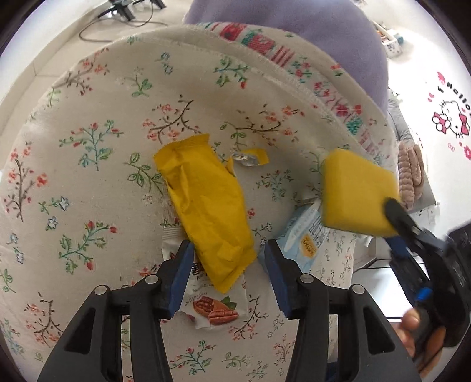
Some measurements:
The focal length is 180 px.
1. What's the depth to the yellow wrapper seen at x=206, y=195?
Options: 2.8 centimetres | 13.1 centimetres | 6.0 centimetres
13.1 centimetres
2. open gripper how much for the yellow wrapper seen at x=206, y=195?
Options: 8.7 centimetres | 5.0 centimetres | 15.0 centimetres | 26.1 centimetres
5.0 centimetres
